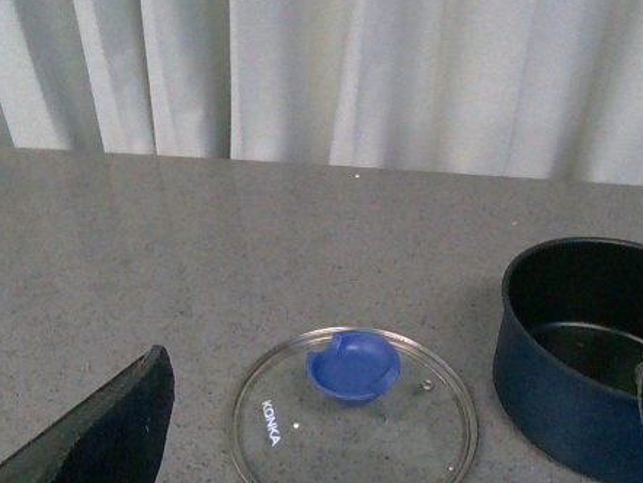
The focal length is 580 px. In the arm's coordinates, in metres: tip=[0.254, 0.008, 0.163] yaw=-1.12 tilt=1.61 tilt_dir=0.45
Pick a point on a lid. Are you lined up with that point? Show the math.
Lid: pixel (351, 431)
Where the gripper would land if lowered straight down: below the image
Gap right in the image ≈ 0.003 m
Gap up in the image ≈ 0.206 m
Image right, in the arm's axes = (cos(yaw), sin(yaw)) = (cos(-1.12), sin(-1.12)) = (0.436, -0.900)
Image up, in the arm's axes = (-sin(yaw), cos(yaw)) = (0.900, 0.436)
Move = gap right × image right + gap up × image up = 0.003 × (0.436, -0.900) + 0.206 × (0.900, 0.436) = (0.187, 0.087) m
Target = tip + move = (0.254, 0.008) + (0.187, 0.087) = (0.441, 0.095) m
Length of the move = √(0.187² + 0.087²) = 0.206 m
Lined up (within 0.02 m)? 0.206 ≥ 0.02, so no
